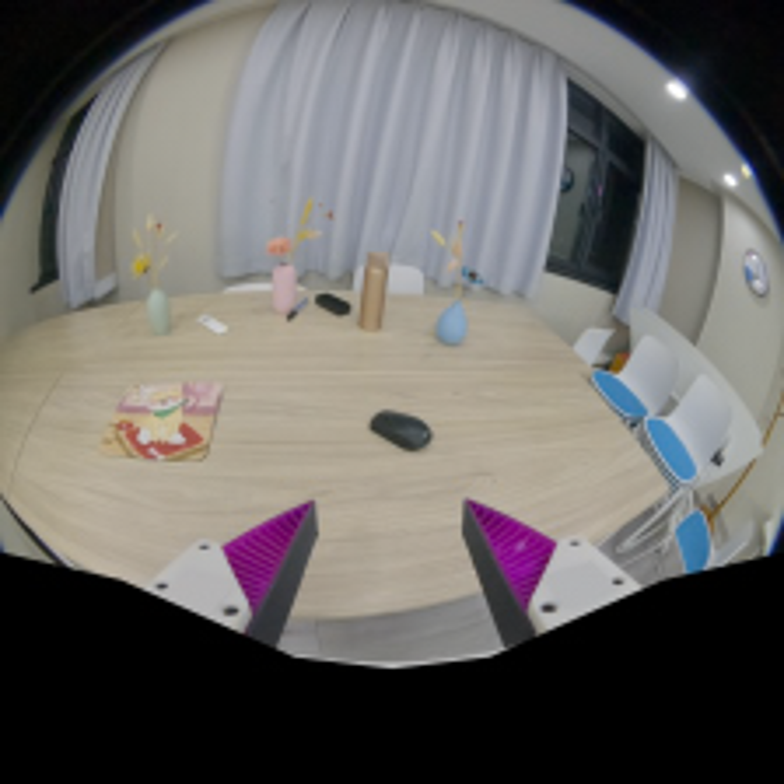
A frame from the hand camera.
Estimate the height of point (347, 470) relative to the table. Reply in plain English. It's 0.0 centimetres up.
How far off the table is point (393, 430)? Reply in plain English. Its height is 2.5 centimetres.
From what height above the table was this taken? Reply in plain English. It's 37.9 centimetres up.
